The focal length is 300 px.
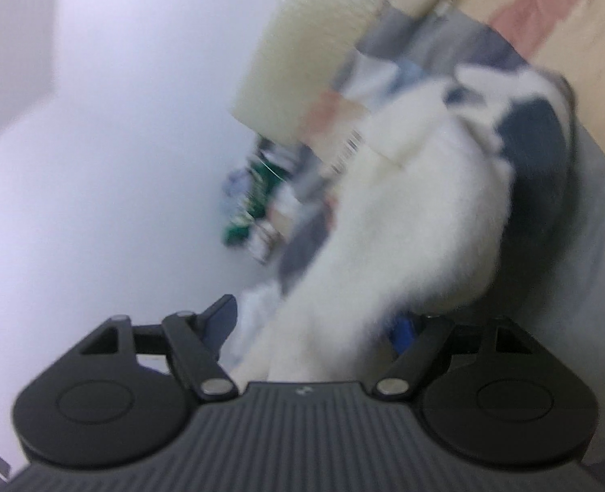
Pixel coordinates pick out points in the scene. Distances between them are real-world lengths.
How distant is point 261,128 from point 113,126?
1.019 m

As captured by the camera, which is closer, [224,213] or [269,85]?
[269,85]

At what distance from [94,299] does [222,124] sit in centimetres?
113.9

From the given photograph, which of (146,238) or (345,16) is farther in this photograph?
(146,238)

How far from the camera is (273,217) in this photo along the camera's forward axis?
1.335 meters

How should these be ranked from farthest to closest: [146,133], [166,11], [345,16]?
[146,133], [166,11], [345,16]

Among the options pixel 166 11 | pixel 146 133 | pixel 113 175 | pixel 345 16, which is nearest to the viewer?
pixel 345 16

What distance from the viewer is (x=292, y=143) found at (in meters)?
1.443

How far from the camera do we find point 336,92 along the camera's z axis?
0.864 meters

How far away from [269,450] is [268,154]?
65.21 inches

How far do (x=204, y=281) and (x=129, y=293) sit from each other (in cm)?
38.7

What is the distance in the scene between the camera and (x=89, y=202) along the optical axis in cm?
127.8

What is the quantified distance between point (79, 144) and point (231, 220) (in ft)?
3.543

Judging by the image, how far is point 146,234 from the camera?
54.63 inches

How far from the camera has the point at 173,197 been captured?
154.7 centimetres

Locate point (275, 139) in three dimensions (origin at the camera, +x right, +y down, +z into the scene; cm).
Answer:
(-14.0, -53.9, 145.3)

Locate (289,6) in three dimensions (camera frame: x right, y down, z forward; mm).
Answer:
(-58, -960, 927)

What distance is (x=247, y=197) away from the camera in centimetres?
154.4

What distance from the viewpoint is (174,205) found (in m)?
1.534

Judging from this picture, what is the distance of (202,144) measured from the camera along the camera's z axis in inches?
66.27

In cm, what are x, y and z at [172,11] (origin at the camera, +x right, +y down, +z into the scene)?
(-66.5, -116.0, 105.2)

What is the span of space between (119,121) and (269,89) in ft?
3.567

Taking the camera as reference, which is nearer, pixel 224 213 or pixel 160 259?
pixel 160 259
